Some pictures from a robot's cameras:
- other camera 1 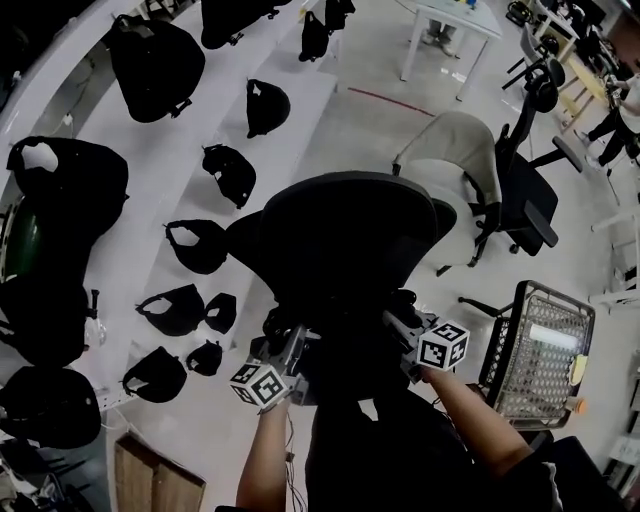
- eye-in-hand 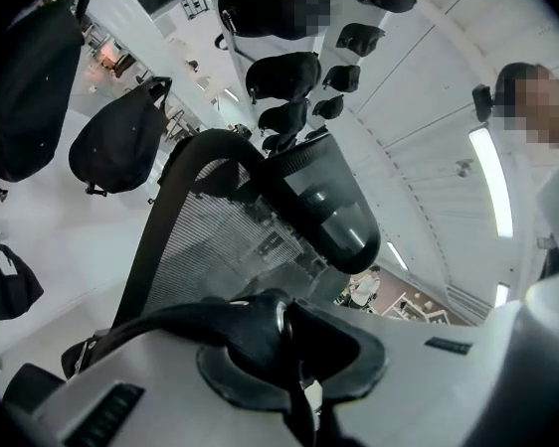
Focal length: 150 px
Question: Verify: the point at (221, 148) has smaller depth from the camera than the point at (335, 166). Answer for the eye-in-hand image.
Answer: yes

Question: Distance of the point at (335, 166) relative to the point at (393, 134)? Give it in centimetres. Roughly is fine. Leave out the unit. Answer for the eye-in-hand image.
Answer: 249

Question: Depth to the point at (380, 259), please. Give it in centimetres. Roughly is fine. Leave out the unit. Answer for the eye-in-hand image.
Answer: 474

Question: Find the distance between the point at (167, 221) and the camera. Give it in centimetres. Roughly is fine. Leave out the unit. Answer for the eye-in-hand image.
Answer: 20

